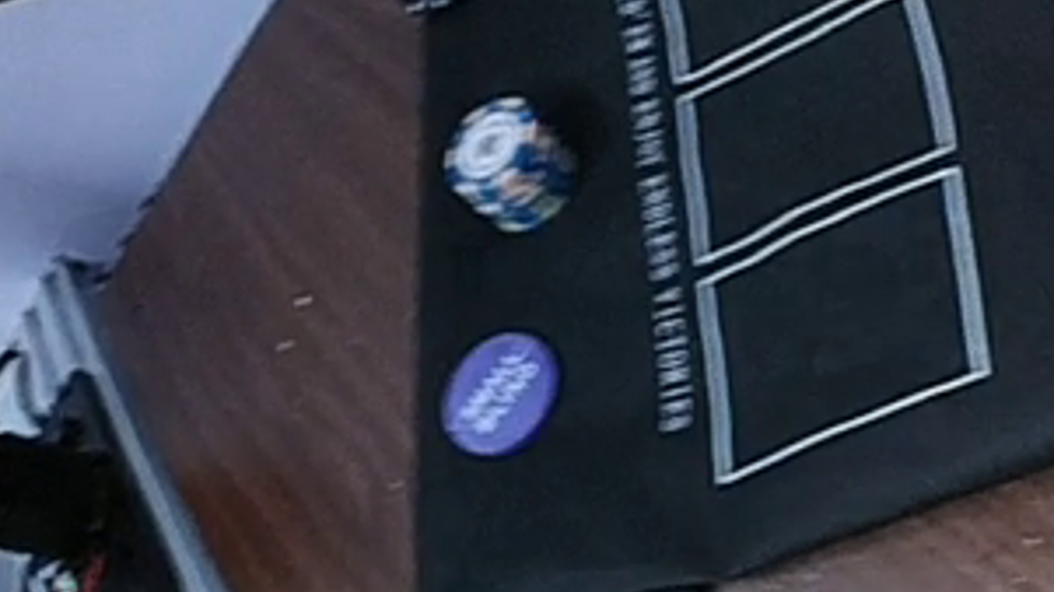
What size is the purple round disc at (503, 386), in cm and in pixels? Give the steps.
Real span ~ 4.8 cm
Edge pixels: (470, 453), (530, 334)
Span in the image = sqrt((530 - 470)**2 + (453 - 334)**2) = 133 px
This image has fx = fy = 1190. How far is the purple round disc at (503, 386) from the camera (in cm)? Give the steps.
Depth = focal length * real span / span in the image = 1190 * 4.8 / 133 = 42.9 cm
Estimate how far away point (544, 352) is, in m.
0.427
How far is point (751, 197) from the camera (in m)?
0.390
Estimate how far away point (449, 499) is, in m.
0.429
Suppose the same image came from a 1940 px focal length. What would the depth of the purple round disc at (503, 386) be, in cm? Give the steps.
Depth = focal length * real span / span in the image = 1940 * 4.8 / 133 = 70.0 cm
